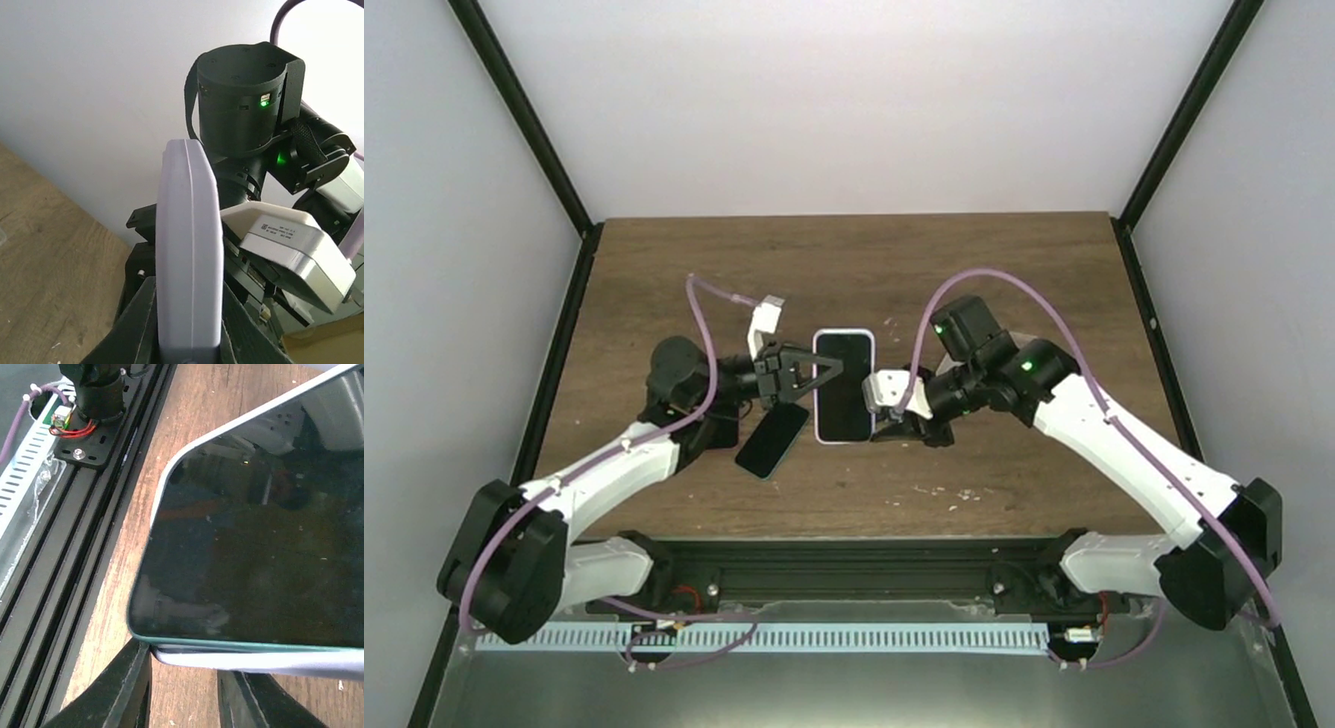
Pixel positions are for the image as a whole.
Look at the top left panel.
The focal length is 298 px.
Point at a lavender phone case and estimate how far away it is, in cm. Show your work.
Pixel: (191, 242)
Edge pixels: (155, 251), (223, 251)
Size in pixels = 223 − 155 = 68 px
Real size ≈ 1.4 cm
Distance = focal length × real size ÷ size in pixels = 298 × 1.4 ÷ 68 = 6.1 cm
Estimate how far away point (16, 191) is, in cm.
56.6
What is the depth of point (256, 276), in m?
0.200
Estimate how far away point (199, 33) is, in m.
0.648
